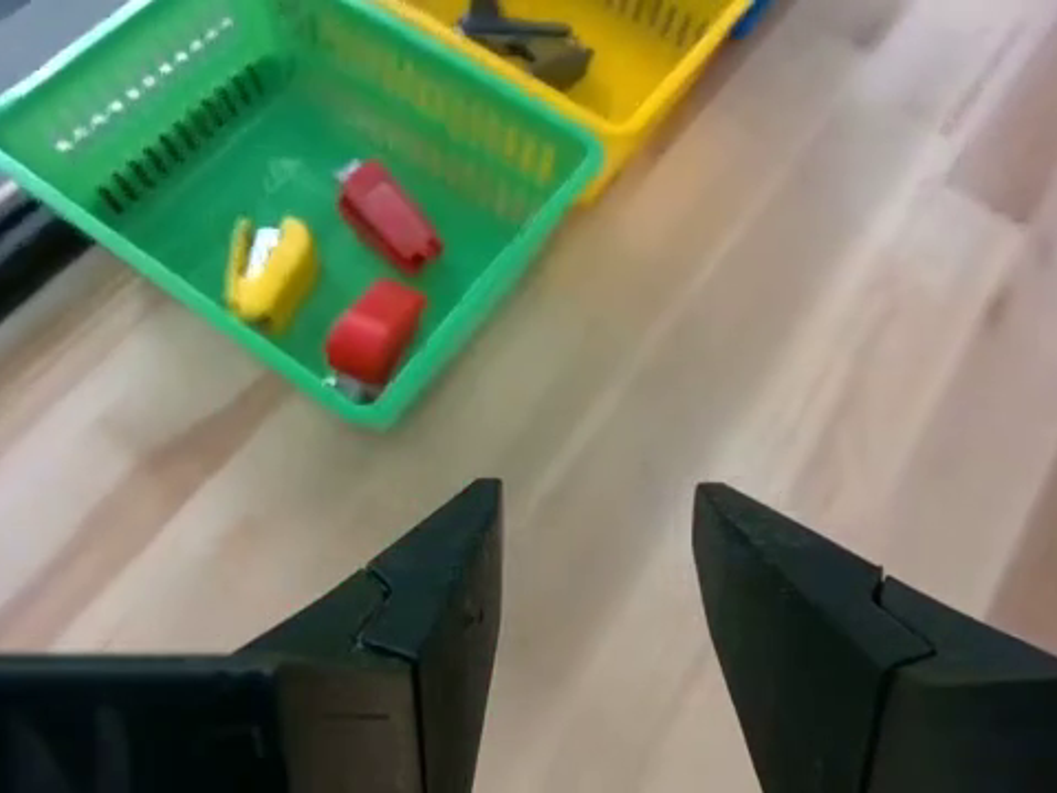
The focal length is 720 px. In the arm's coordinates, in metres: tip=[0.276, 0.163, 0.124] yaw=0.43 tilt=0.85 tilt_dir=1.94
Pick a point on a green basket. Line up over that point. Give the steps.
Green basket: pixel (487, 122)
Spot straight below the gripper: (545, 655)
Gap right in the image: about -0.023 m
Gap up in the image: about 0.156 m
Image right, in the arm's axes = (cos(yaw), sin(yaw)) = (cos(0.43), sin(0.43)) = (0.909, 0.417)
Image up, in the arm's axes = (-sin(yaw), cos(yaw)) = (-0.417, 0.909)
Move = gap right * image right + gap up * image up = -0.023 * (0.909, 0.417) + 0.156 * (-0.417, 0.909) = (-0.086, 0.132) m
Target = tip + move = (0.276, 0.163) + (-0.086, 0.132) = (0.190, 0.295) m
Length of the move = sqrt((-0.086)^2 + 0.132^2) = 0.158 m
Lined up to begin with (within 0.02 m)? 0.158 >= 0.02, so no
